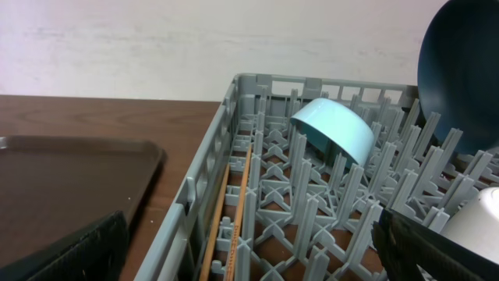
How do I reposition the tool tip sideways and up or down so it's aimed at the dark blue plate at (464, 70)? Report lengths in cm. Roughly is fine. Answer in a sentence. To aim the arm at the dark blue plate at (464, 70), jog it 32 centimeters right and 1 centimeter up.
How far do I need to slide sideways to line up with the chopsticks at (233, 204)? Report lengths in cm. Roughly is fine. Answer in a sentence. Measured left/right from the fingertips, the chopsticks at (233, 204) sits 2 centimeters left.
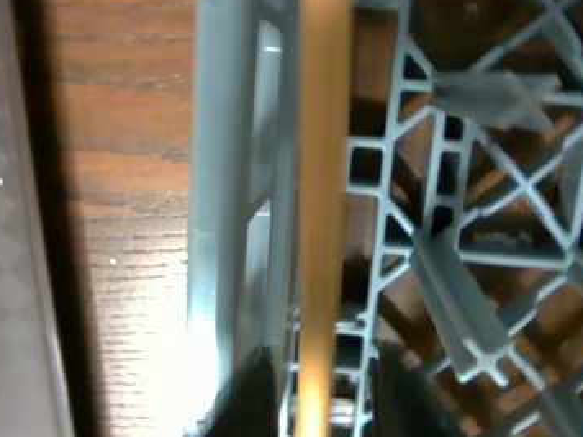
How do I reposition the tool tip sideways and up or down so it's aimed at the wooden chopstick at (323, 97)? Report lengths in cm. Roughly is fine. Answer in a sentence. To aim the arm at the wooden chopstick at (323, 97), jog it 0 centimeters right and 5 centimeters up.
